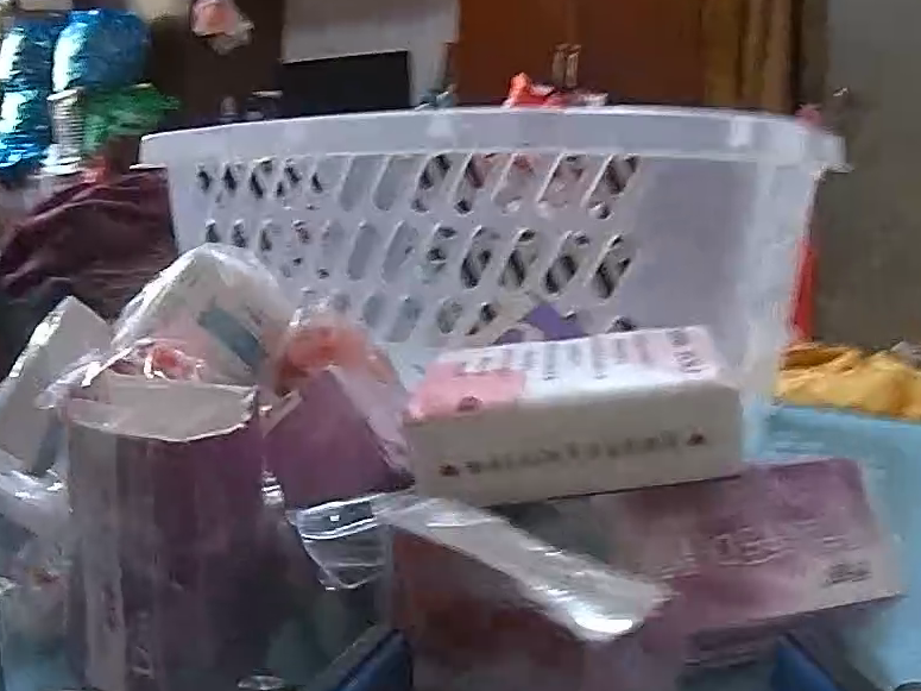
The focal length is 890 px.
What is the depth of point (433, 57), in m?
2.99
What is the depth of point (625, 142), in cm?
25.7
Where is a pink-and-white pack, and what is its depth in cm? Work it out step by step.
Position in the image: (582, 414)
Endpoints: (406, 437), (741, 396)
Apparent span = sqrt((741 - 406)^2 + (437 - 396)^2) = 337 px
Actual span ≈ 6.2 cm
Distance = focal length * actual span / apparent span = 890 * 6.2 / 337 = 16.4 cm
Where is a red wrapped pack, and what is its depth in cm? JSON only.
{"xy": [534, 674], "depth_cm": 12.9}
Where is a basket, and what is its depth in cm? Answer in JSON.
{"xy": [485, 211], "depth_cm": 28.4}
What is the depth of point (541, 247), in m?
0.28
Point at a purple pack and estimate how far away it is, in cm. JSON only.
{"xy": [749, 542], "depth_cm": 17.6}
